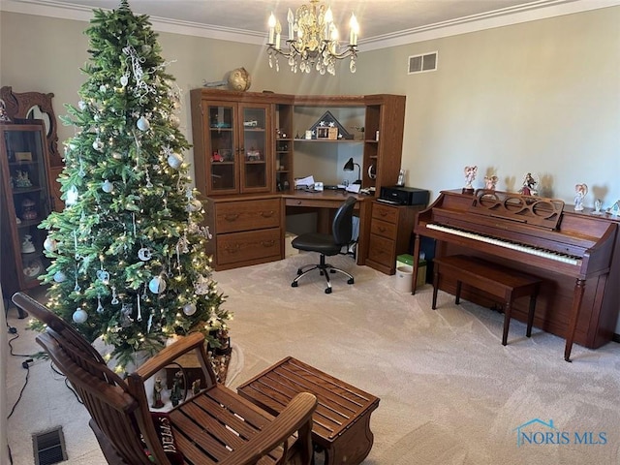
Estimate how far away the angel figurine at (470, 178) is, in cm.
364.6
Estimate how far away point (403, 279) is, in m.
3.846
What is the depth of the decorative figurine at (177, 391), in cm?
223.6
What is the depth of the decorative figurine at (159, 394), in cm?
224.6
